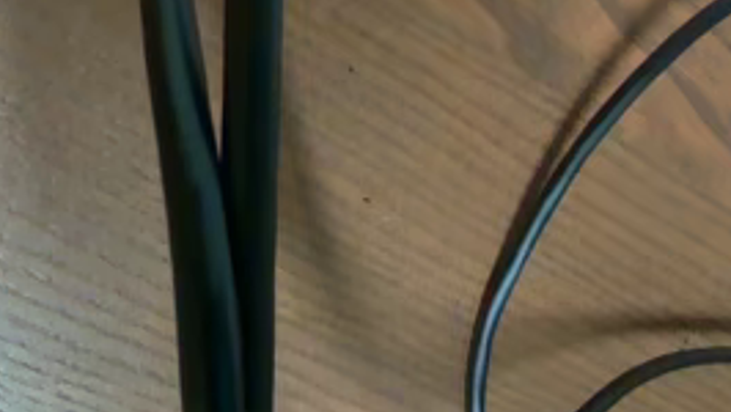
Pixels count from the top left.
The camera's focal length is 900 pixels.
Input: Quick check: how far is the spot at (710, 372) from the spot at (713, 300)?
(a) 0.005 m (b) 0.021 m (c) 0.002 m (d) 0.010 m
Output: (b) 0.021 m
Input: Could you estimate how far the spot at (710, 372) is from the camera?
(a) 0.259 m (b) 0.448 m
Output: (a) 0.259 m
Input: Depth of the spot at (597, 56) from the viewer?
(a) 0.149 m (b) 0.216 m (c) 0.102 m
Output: (b) 0.216 m
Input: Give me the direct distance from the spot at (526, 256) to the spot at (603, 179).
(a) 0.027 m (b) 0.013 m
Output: (a) 0.027 m
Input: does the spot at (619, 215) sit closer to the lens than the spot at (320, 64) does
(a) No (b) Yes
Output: (a) No
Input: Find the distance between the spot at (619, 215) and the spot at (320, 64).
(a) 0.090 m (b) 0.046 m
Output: (a) 0.090 m
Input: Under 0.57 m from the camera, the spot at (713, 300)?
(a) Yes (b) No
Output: (a) Yes
